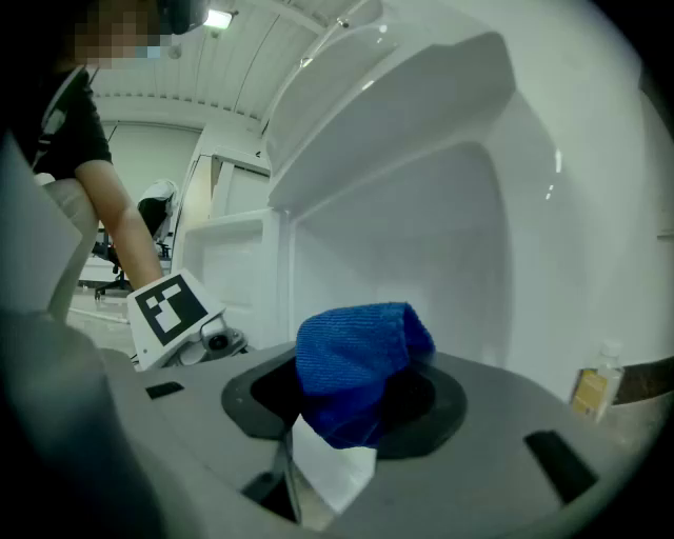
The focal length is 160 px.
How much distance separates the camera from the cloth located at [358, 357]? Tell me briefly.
The depth of the cloth located at [358, 357] is 2.3 inches.
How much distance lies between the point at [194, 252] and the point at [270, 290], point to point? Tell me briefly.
The distance of the point at [194, 252] from the point at [270, 290] is about 10.3 inches.
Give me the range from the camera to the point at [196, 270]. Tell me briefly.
The point at [196, 270] has a depth from the camera of 12.2 inches.
